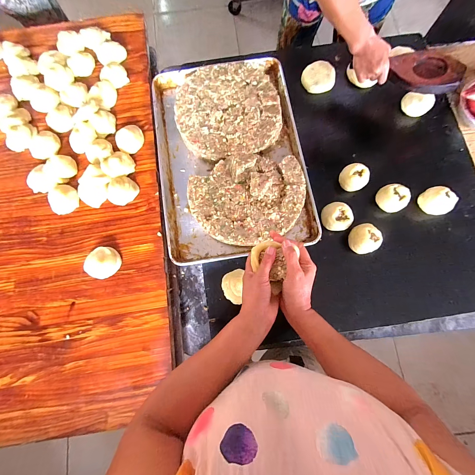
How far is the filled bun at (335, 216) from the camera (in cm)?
60.9
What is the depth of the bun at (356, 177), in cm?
63.1
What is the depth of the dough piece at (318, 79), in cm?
71.9
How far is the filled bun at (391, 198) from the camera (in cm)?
62.9
